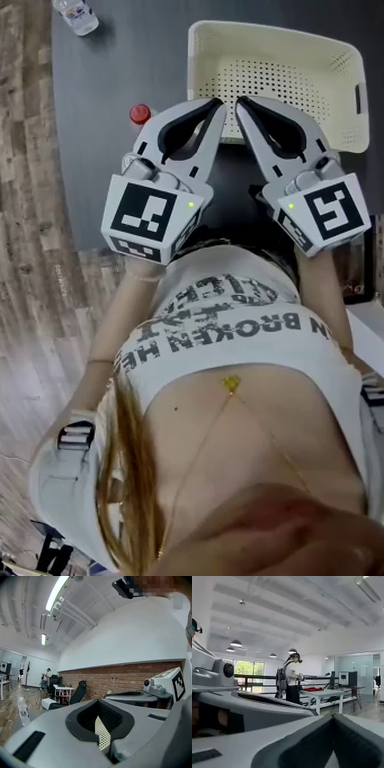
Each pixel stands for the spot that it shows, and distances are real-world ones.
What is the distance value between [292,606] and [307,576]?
1924mm

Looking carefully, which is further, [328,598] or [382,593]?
[328,598]

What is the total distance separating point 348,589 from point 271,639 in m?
4.245

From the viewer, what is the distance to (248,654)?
6.178 metres

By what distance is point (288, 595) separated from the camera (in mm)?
3740

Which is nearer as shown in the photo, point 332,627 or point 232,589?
point 232,589

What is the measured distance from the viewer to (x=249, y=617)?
5419 millimetres

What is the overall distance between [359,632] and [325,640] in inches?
76.04

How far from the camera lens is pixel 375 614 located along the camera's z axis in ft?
12.203

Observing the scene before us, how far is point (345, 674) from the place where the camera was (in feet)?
12.457

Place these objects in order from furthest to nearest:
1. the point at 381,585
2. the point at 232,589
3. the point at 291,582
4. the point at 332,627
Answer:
1. the point at 332,627
2. the point at 232,589
3. the point at 291,582
4. the point at 381,585

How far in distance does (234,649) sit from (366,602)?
19.743 ft

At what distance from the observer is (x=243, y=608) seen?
5059mm

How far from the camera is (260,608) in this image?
16.138ft

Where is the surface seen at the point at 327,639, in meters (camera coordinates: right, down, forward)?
(1.946, -1.654, 6.219)

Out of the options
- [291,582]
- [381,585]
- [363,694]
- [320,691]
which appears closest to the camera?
[381,585]

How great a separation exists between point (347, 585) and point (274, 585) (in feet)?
7.193

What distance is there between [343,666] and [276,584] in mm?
4155

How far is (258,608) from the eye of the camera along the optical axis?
4956 millimetres

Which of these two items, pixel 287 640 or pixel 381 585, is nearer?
pixel 381 585

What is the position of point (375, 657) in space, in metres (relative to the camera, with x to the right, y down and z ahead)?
(3.510, -0.512, 4.297)

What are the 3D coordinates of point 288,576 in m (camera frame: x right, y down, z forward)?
(-0.153, -2.281, 2.670)

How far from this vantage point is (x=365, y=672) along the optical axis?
4515mm
